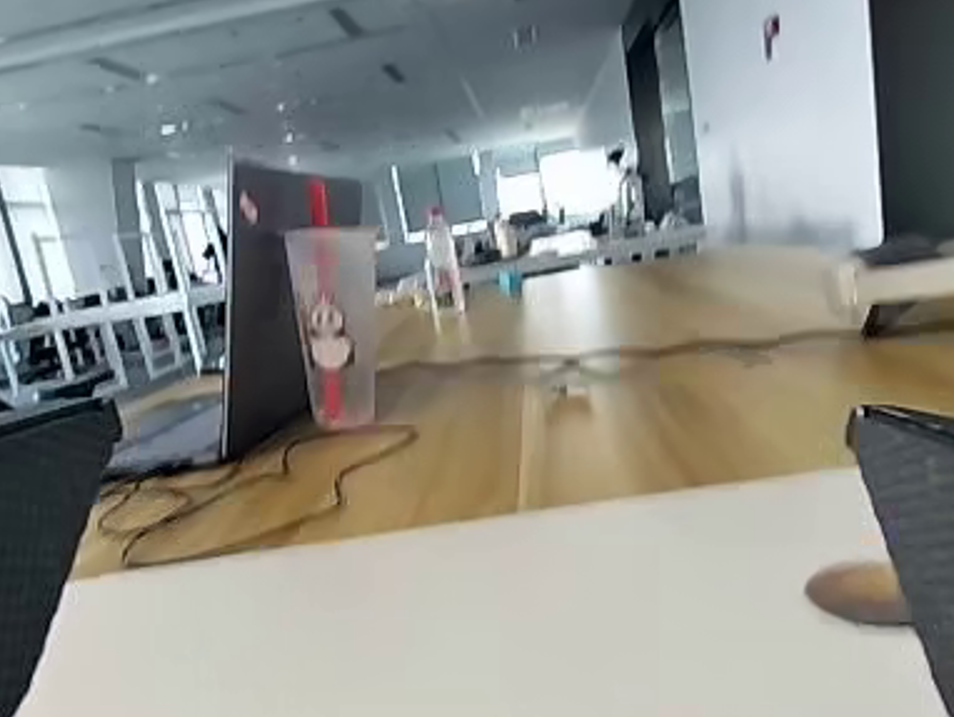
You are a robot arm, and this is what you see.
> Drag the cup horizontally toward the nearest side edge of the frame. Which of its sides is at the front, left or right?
left
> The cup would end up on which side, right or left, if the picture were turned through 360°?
left
